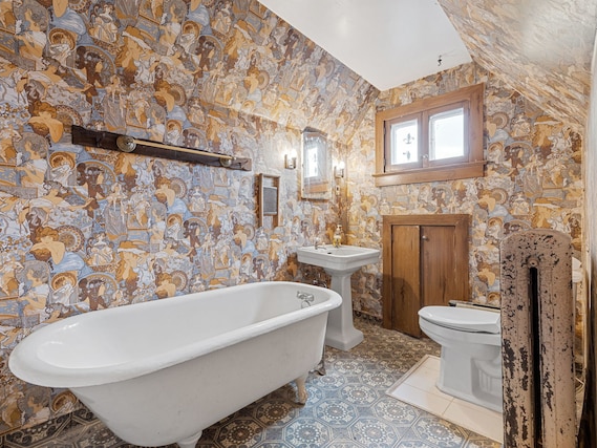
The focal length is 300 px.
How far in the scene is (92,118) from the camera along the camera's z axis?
1.85 m

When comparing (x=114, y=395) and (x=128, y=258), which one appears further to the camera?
(x=128, y=258)

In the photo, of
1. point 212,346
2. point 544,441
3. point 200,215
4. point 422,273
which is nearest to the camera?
point 544,441

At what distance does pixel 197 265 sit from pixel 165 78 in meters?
1.40

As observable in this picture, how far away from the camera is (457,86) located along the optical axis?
110 inches

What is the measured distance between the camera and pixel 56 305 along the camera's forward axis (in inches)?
68.1

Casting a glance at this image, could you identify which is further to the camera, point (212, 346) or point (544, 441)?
point (212, 346)

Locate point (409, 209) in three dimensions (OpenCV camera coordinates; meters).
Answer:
(1.15, -0.15, 3.14)

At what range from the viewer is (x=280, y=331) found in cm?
169

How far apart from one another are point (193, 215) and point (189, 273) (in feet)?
1.47

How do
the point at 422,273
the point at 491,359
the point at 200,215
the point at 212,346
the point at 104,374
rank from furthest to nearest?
1. the point at 422,273
2. the point at 200,215
3. the point at 491,359
4. the point at 212,346
5. the point at 104,374

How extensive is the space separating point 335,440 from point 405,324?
175 centimetres

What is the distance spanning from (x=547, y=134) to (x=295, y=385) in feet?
8.95

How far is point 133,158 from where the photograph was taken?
2019mm

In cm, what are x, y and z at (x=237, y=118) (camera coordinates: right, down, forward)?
(-53, -92, 262)

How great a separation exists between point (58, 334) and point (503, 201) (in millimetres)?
3285

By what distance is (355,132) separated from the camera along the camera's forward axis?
362 cm

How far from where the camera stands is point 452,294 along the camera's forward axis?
112 inches

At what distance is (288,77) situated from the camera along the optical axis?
8.65ft

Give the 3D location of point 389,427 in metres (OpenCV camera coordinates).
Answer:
(0.53, 1.18, 1.75)

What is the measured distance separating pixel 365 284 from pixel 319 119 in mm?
1922

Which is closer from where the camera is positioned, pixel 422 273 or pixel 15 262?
pixel 15 262

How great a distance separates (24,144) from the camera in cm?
162
